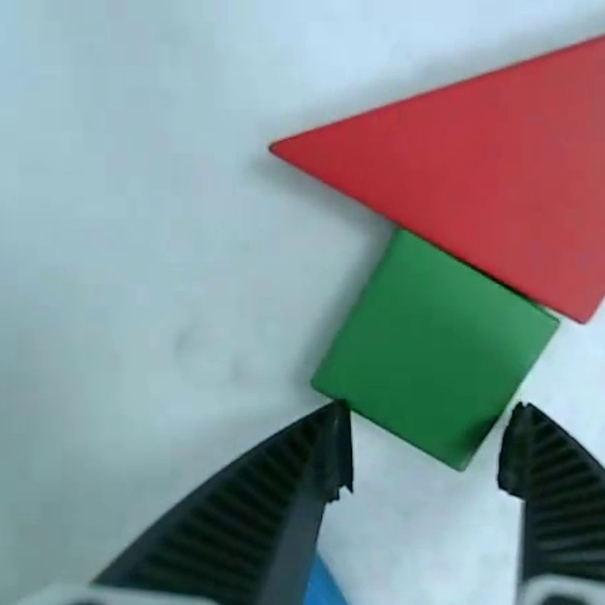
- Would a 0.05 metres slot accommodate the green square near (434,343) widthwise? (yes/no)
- Yes
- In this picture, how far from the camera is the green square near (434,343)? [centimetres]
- 12.5 centimetres
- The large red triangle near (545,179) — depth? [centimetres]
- 11.9 centimetres
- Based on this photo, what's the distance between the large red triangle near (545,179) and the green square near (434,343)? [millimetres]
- 38 millimetres
